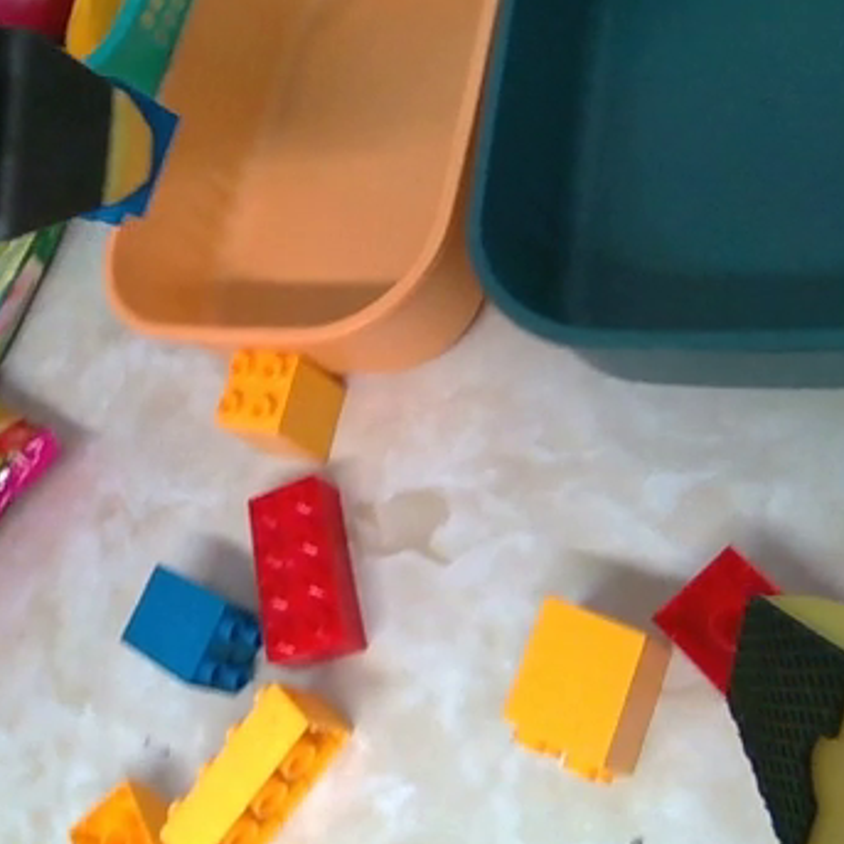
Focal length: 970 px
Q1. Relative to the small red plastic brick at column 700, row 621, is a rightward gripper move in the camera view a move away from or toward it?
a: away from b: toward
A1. b

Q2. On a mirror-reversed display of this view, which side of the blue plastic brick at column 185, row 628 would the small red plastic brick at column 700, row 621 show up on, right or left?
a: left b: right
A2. a

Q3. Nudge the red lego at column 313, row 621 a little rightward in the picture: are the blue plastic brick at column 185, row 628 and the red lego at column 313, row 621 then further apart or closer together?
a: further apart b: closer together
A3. a

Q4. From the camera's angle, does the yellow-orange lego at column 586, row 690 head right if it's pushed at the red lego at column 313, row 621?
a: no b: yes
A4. a

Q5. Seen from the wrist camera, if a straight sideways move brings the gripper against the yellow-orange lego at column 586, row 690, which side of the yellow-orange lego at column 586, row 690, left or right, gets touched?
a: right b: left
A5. b

